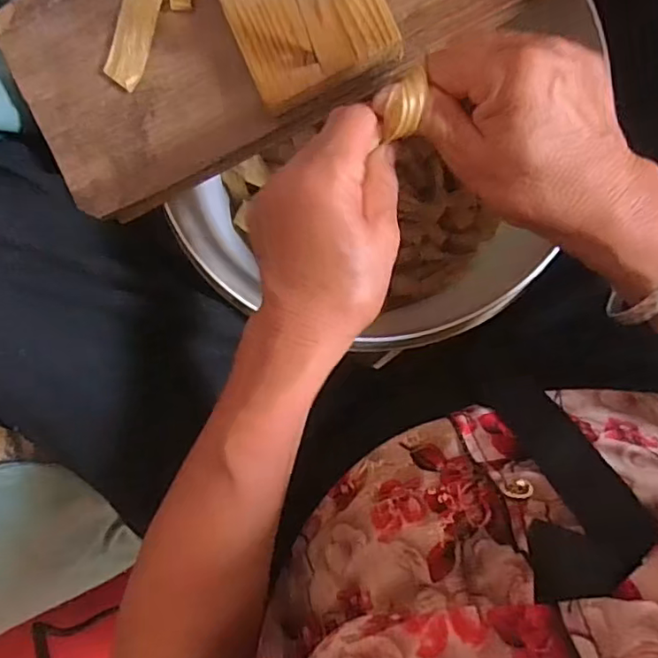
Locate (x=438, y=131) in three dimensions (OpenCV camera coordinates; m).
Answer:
(0.052, -0.095, 0.276)

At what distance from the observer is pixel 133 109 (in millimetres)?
370

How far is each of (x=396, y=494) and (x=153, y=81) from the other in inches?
11.75

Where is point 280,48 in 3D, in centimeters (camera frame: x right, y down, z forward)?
(-2.9, -17.1, 34.2)

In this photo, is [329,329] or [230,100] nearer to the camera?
[329,329]

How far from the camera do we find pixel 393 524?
29.7 cm

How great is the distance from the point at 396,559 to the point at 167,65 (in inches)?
12.90

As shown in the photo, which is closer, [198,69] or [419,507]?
[419,507]

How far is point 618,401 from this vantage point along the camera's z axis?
325mm

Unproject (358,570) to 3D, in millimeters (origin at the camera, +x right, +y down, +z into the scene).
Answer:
(15, 123, 299)

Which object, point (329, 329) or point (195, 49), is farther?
point (195, 49)

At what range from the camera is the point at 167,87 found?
1.212 feet

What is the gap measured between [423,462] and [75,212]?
0.832ft

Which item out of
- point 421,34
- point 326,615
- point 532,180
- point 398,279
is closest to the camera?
point 532,180

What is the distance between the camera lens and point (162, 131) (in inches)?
14.67

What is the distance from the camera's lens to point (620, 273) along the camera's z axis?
279 millimetres

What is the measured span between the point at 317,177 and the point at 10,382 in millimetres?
214

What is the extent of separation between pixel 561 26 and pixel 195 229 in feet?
0.904

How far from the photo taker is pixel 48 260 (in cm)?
30.4

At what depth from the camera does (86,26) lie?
367 mm

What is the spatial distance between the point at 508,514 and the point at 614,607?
74mm

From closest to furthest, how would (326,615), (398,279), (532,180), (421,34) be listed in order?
(532,180)
(326,615)
(421,34)
(398,279)

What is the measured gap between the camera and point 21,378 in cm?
32.0
